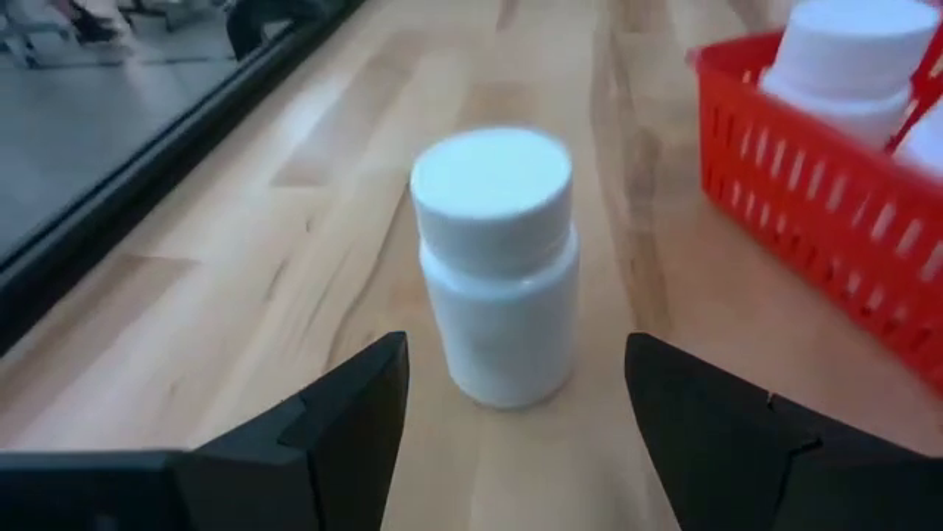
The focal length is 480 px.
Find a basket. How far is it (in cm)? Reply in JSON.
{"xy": [840, 208], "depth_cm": 13.1}
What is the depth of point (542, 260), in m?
0.10
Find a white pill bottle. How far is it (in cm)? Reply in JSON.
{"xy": [492, 176], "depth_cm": 10.1}
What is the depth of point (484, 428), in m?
0.14
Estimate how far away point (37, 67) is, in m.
3.06
